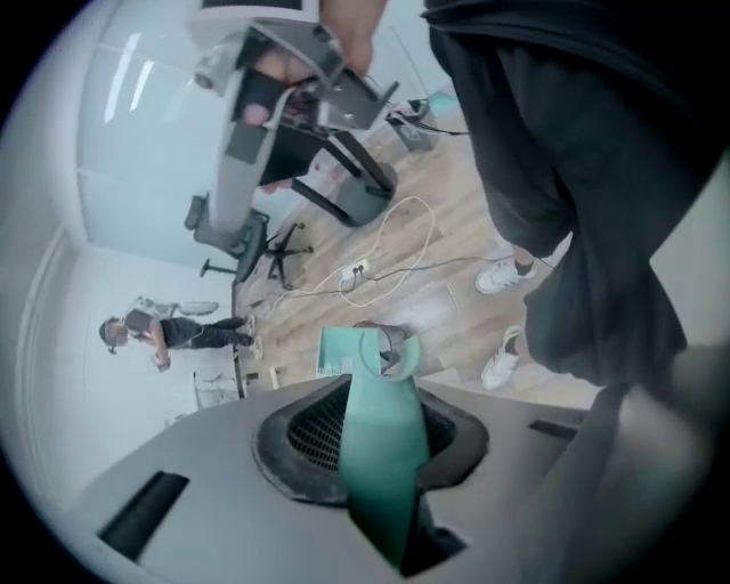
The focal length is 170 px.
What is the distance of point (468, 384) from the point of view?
25.84 inches

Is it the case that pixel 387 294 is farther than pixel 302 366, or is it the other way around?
pixel 302 366

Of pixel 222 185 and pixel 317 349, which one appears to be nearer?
pixel 222 185

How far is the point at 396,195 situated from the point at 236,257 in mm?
1543

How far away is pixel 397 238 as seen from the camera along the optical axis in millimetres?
978

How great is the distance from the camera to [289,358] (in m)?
1.389

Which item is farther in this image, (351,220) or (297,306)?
(297,306)

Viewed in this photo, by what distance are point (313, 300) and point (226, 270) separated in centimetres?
82.6

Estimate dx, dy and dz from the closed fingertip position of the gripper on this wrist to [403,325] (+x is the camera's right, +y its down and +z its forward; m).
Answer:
(0.190, 0.120, 0.772)

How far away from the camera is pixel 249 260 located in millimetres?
1130

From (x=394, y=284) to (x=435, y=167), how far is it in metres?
0.803

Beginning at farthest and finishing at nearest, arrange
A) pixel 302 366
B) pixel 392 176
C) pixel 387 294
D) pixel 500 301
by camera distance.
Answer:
pixel 302 366 > pixel 392 176 > pixel 387 294 > pixel 500 301

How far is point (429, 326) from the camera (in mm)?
806

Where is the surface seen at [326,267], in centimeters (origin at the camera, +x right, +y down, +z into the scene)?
(-29.3, -19.1, 128.0)

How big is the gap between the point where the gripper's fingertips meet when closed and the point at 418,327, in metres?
0.780

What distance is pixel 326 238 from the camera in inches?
52.83

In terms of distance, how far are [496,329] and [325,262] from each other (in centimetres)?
116.6

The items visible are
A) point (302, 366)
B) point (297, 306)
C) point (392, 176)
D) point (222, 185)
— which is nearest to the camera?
point (222, 185)

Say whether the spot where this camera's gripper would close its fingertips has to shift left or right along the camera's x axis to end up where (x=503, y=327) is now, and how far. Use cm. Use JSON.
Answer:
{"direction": "right", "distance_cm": 59.1}

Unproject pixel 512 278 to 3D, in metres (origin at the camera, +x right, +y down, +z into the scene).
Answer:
(0.611, -0.057, 0.586)

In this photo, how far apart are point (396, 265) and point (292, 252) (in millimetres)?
958

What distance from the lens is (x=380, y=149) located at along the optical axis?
3.908 feet

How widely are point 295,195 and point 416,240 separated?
4.967ft

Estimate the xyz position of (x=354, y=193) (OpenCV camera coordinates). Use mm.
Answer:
(-88, -786, 1248)

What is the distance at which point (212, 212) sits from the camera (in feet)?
0.240

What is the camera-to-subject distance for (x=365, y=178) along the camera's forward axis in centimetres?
120.6

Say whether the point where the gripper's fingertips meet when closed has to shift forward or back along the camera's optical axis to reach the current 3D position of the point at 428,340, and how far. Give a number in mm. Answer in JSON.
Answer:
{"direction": "forward", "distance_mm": 687}
